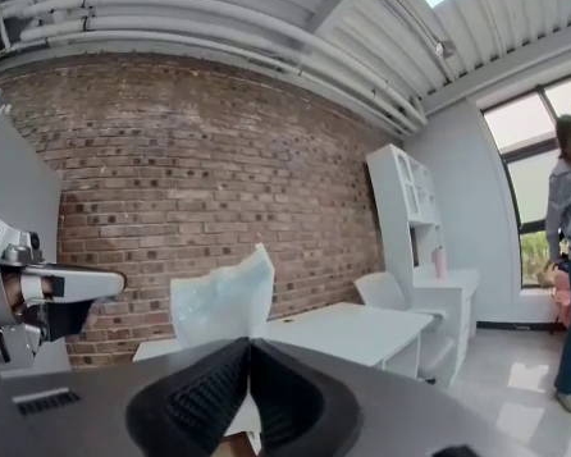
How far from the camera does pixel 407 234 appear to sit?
1.447 m

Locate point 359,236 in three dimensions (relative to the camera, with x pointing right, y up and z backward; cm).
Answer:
(59.9, -5.7, -155.9)

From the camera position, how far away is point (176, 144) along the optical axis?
0.896m

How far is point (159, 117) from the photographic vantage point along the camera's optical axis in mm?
866

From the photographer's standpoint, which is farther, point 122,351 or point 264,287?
point 122,351

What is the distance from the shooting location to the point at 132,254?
0.697 meters

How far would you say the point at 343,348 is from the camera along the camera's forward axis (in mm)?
636

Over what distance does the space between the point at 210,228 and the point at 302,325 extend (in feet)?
2.235

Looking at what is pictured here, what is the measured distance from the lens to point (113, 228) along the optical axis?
26.25 inches

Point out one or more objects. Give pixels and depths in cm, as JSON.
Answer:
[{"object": "crumpled plastic bag", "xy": [222, 289], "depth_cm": 11.1}]

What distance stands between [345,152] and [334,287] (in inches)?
45.25

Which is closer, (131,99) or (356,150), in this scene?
(131,99)

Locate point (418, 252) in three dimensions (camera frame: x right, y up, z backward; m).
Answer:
(1.481, -0.245, -1.991)

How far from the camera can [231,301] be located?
10.9 centimetres

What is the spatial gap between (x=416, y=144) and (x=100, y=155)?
10.981ft

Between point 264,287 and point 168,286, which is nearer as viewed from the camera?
point 264,287

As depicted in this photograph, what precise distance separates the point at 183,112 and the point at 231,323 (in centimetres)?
125.4

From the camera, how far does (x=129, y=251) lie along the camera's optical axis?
2.272 feet
